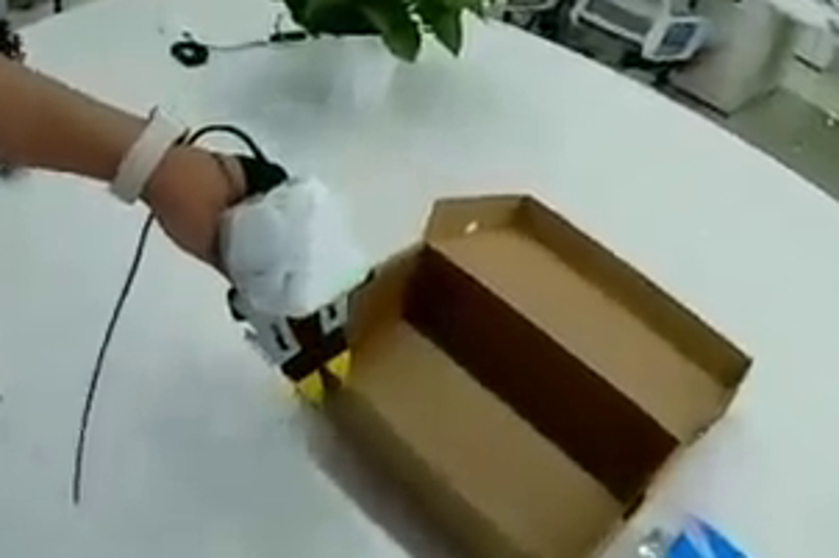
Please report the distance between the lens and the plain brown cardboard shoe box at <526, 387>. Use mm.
514
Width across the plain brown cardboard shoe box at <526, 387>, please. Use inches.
11.9
